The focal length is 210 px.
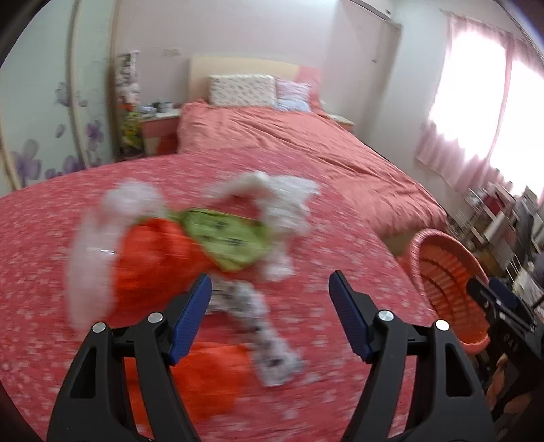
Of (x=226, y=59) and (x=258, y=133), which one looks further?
(x=226, y=59)

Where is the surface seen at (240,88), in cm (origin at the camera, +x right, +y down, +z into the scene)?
(-29.5, -131.1, 174.9)

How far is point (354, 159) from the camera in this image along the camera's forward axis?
1.24 meters

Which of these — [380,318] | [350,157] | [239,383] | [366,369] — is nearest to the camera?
[380,318]

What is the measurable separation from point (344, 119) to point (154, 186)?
2.61 metres

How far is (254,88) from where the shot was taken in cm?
179.5

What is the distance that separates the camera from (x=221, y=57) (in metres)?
1.60

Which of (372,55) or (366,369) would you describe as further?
(372,55)

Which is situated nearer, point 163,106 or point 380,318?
point 380,318

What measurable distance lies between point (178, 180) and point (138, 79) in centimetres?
217.3

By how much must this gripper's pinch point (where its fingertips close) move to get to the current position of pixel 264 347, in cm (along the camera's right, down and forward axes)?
(-0.6, 7.4, 2.8)

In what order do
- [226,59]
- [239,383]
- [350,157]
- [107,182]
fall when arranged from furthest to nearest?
[226,59] → [350,157] → [107,182] → [239,383]

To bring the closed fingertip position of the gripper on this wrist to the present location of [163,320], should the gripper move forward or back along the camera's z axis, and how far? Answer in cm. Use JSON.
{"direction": "back", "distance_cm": 6.2}

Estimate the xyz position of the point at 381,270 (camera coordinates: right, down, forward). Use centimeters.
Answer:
(15.2, 6.6, 25.3)

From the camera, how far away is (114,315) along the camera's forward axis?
0.500 feet

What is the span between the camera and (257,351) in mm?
159

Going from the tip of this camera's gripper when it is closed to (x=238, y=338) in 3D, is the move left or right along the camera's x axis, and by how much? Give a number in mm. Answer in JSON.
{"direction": "left", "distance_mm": 29}

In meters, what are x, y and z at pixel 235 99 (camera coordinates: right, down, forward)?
(-0.344, -1.190, 1.764)

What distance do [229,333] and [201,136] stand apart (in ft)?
4.14

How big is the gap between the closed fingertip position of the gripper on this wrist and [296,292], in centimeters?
9.7

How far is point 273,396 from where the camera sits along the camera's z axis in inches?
5.12

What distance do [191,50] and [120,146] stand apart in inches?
51.14

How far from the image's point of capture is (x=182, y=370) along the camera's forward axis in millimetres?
119

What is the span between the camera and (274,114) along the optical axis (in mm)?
1777

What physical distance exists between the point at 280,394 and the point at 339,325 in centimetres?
9.3

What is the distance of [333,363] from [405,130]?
300.4 centimetres

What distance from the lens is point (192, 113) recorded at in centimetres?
154.8
